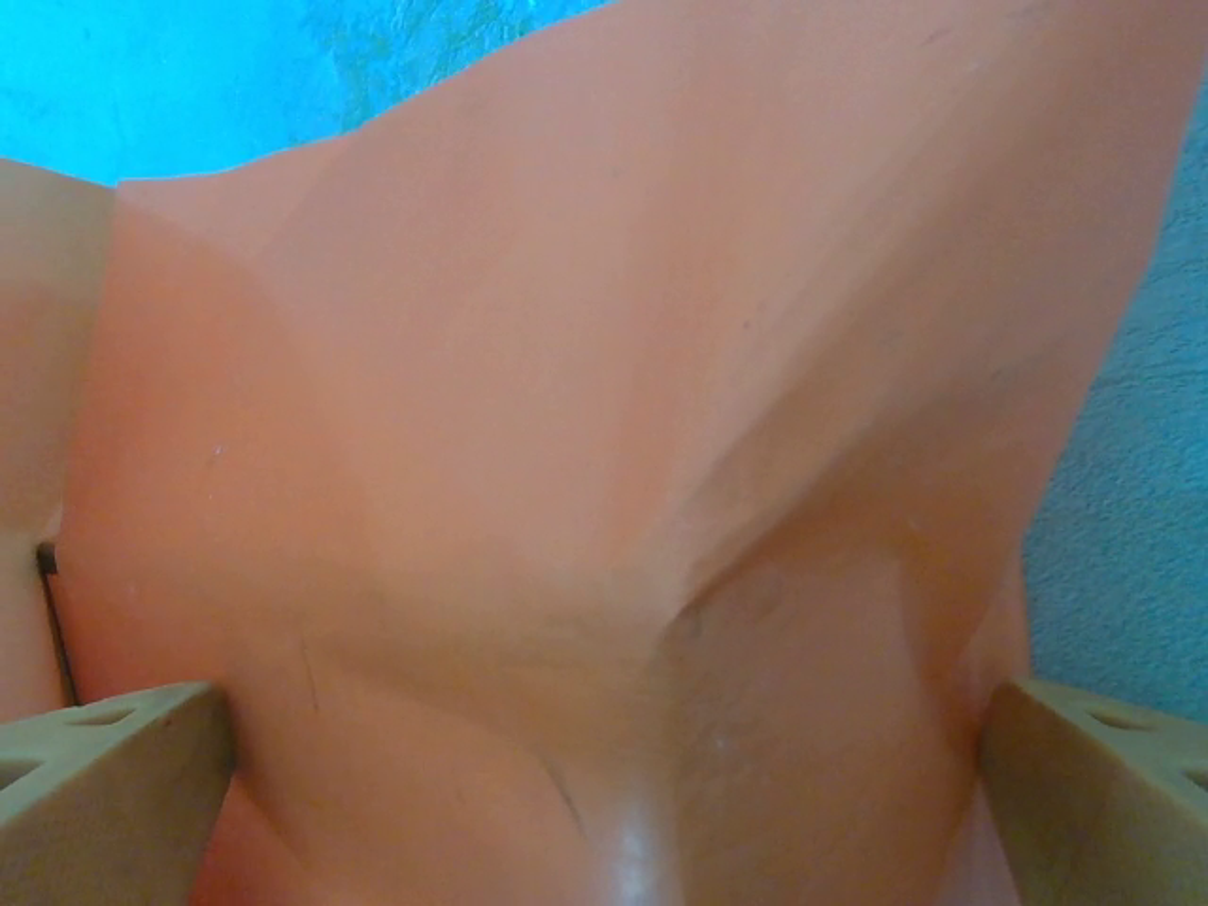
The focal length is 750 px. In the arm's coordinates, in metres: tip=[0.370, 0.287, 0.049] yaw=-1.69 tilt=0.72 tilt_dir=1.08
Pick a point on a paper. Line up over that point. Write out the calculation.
Paper: pixel (572, 433)
Where the gripper would land: (604, 716)
Gap right in the picture: about 0.004 m
Gap up in the picture: about 0.039 m
Picture right, in the arm's axes = (cos(yaw), sin(yaw)) = (cos(-1.69), sin(-1.69)) = (-0.119, -0.993)
Picture up, in the arm's axes = (-sin(yaw), cos(yaw)) = (0.993, -0.119)
Move = gap right * picture right + gap up * picture up = 0.004 * (-0.119, -0.993) + 0.039 * (0.993, -0.119) = (0.038, -0.009) m
Goal = tip + move = (0.370, 0.287) + (0.038, -0.009) = (0.408, 0.278) m
Length of the move = sqrt(0.038^2 + (-0.009)^2) = 0.039 m
Already lined up (within 0.02 m)? 0.039 >= 0.02, so no
